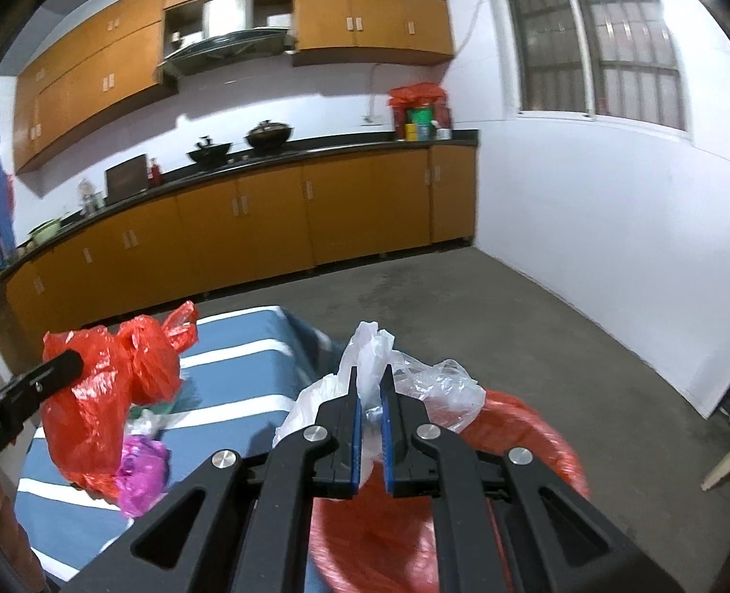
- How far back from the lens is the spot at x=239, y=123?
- 1728 mm
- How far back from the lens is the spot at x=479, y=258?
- 1899 mm
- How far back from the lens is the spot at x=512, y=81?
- 1278 mm
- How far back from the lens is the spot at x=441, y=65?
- 1744 mm
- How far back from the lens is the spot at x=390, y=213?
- 1794 mm
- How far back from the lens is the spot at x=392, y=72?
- 1834 mm
